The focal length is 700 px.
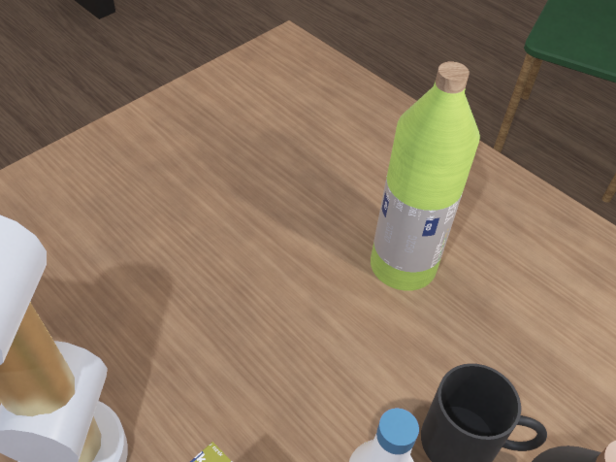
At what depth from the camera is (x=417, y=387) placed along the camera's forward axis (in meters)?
0.809

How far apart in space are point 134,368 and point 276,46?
0.656 metres

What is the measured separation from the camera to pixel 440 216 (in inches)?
31.15

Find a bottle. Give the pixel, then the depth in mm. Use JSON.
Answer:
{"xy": [425, 181], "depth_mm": 746}

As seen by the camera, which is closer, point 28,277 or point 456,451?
point 28,277

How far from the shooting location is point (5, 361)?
1.719ft

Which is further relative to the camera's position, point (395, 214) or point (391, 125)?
point (391, 125)

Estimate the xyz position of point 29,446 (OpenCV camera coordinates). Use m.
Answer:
(-0.245, 0.190, 0.605)

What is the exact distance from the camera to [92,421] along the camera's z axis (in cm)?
67.5

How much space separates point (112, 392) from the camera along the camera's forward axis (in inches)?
30.83

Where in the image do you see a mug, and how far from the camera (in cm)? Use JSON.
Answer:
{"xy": [476, 413], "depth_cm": 78.7}

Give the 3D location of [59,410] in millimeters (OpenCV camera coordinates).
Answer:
(-217, 156, 600)

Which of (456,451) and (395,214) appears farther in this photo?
(395,214)

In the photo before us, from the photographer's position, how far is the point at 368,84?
1163 millimetres

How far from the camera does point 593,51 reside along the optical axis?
80.86 inches

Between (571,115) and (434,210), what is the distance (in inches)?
79.57

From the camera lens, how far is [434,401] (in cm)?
71.7

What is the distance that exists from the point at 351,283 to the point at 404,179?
19.3 cm

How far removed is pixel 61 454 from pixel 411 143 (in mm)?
451
